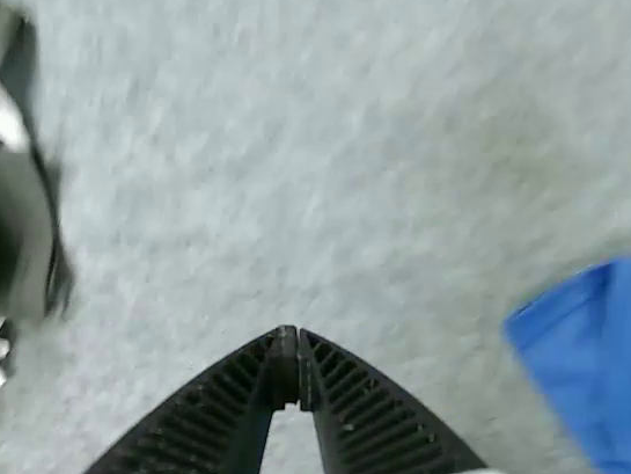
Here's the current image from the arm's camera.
**At what distance from the camera does the surface at (37, 250) appear?
(A) 27 cm
(B) 8 cm
(C) 15 cm**
(A) 27 cm

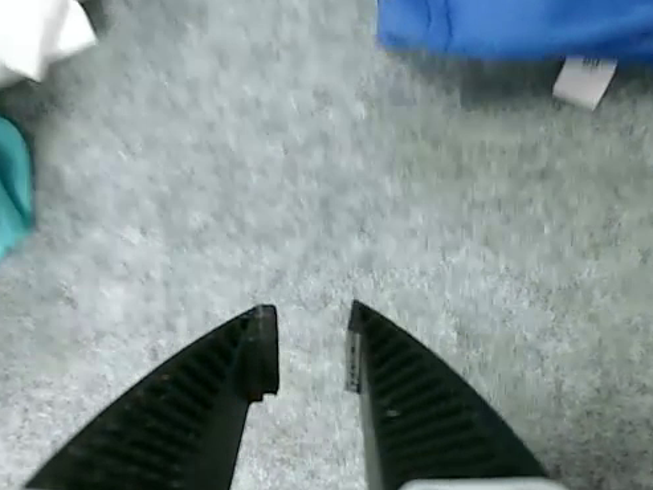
**At what distance from the camera does the surface at (41, 428) appear?
(A) 22 cm
(B) 11 cm**
(A) 22 cm

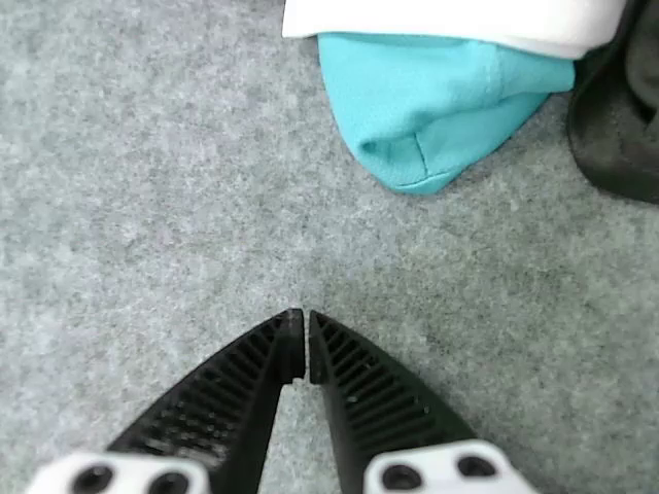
**At what distance from the camera does the surface at (83, 180) appear?
(A) 28 cm
(B) 15 cm
(C) 8 cm**
(B) 15 cm

